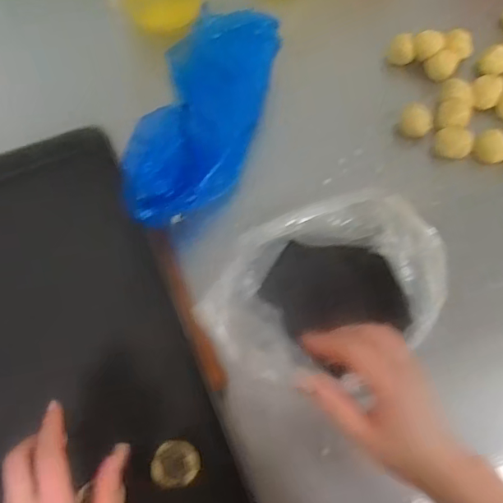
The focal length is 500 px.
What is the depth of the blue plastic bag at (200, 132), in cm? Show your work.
Opposite edges: (244, 10), (157, 228)
Physical size ≈ 28.9 cm
Size in the image = √((244 - 157)² + (228 - 10)²) = 235 px
Depth = focal length · physical size / size in the image = 500 · 28.9 / 235 = 61.5 cm
